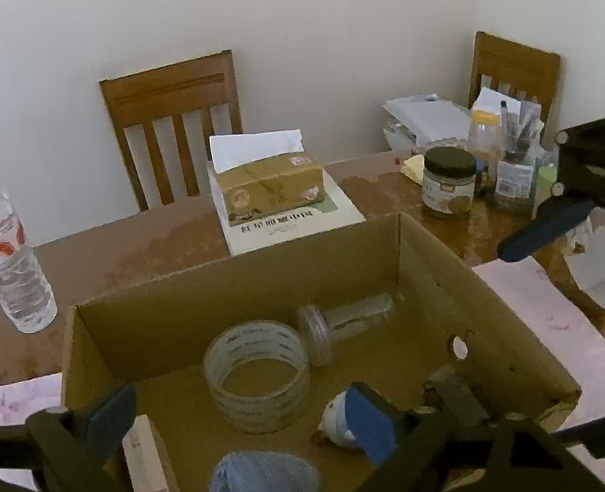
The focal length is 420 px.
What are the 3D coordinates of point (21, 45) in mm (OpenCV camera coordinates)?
(-760, -598, 904)

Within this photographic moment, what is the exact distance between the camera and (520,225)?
0.523 meters

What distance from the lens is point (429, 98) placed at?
52.59 inches

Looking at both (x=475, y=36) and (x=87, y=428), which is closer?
(x=87, y=428)

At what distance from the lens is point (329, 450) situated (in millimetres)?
291

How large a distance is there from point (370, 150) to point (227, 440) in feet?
4.257

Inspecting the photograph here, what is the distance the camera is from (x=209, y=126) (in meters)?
1.196

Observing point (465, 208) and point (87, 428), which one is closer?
point (87, 428)

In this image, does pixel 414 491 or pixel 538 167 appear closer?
pixel 414 491

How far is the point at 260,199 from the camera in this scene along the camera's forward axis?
0.515 m

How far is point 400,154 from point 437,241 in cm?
43.5

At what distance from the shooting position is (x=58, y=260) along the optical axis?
21.15 inches

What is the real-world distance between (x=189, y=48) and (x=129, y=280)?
0.874 meters

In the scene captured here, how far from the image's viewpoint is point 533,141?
49.5cm

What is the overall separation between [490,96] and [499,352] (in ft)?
4.211

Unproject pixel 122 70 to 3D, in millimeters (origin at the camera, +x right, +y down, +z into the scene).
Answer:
(-494, -518, 1063)

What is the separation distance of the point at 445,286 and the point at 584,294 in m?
0.207

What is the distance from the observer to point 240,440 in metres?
0.303

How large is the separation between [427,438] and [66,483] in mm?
75

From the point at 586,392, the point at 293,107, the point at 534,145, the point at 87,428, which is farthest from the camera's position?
the point at 293,107

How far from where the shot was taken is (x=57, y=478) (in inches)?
2.34

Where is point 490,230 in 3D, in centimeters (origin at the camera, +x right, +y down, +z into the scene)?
(24.8, -2.4, 51.8)

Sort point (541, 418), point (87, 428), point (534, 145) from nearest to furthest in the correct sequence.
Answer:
point (87, 428) → point (541, 418) → point (534, 145)
